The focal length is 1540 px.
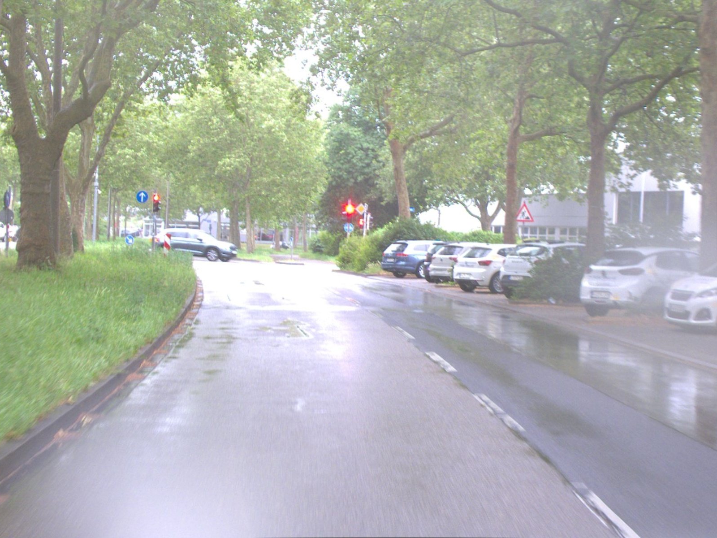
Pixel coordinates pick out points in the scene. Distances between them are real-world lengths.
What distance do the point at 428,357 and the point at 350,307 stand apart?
9.73 m

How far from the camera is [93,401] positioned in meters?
12.8

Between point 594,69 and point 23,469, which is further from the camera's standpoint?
point 594,69

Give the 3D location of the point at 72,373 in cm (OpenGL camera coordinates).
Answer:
(-232, -84, -1252)

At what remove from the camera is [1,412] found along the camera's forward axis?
33.8 feet

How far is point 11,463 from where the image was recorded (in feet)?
30.8

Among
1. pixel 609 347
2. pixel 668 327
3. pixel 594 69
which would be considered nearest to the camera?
pixel 668 327

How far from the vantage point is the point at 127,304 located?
67.3ft

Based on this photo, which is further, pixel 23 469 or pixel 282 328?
pixel 282 328

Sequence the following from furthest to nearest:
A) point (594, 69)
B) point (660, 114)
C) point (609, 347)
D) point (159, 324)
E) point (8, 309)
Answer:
point (660, 114) > point (594, 69) > point (609, 347) > point (159, 324) > point (8, 309)

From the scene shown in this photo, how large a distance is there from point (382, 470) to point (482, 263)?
3484cm

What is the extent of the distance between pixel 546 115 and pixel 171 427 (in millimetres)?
39046

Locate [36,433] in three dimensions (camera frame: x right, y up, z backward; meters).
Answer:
(-2.17, -1.10, -10.38)

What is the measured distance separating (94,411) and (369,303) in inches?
688

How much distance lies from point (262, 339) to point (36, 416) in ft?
34.6

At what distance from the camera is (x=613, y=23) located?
1511 inches

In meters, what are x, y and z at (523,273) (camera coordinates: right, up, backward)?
(4.26, -0.11, -39.55)

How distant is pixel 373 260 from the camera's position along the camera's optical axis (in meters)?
63.2

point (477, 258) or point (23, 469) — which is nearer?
point (23, 469)

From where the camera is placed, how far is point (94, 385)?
43.6 ft

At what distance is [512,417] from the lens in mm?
12935

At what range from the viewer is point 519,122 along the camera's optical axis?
54.3 meters

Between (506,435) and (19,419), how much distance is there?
3.74m
